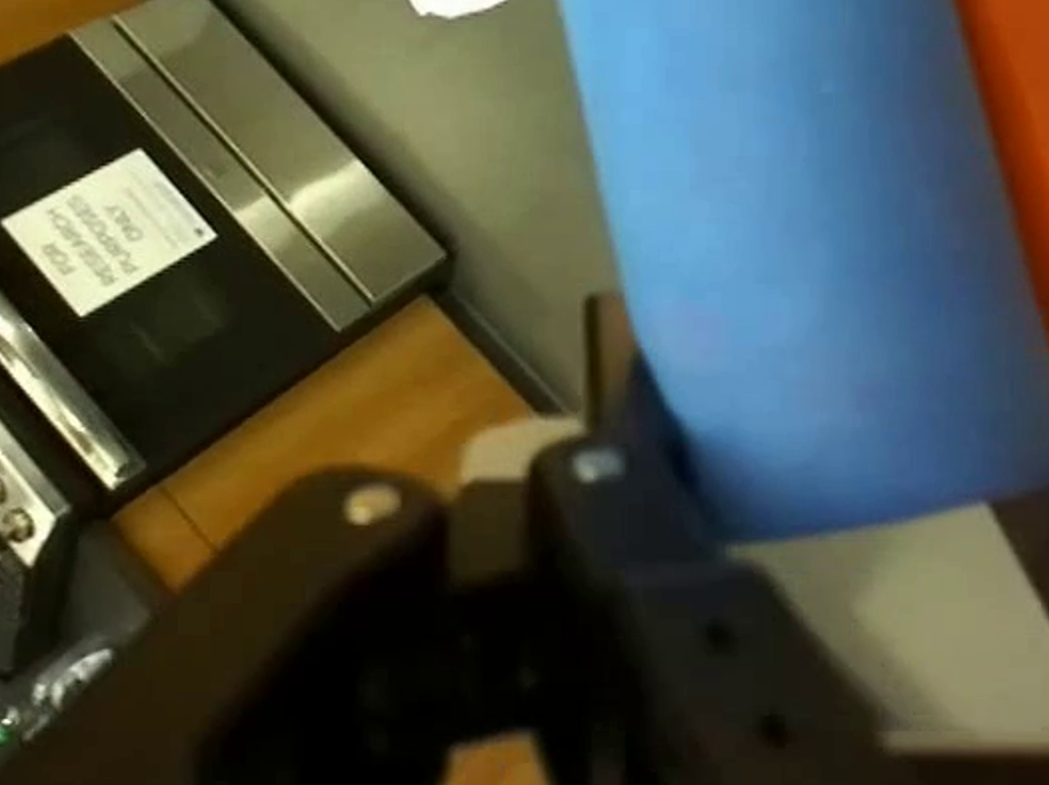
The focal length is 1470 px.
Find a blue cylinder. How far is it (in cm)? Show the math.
Location: (778, 92)
Opposite edges: (598, 170), (970, 68)
Size in the image = √((970 − 598)² + (170 − 68)²) = 386 px
True size ≈ 3.6 cm
Depth = focal length × true size / size in the image = 1470 × 3.6 / 386 = 13.7 cm
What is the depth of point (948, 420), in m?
0.13
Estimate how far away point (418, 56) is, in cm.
252.3
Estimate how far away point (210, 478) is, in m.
2.30
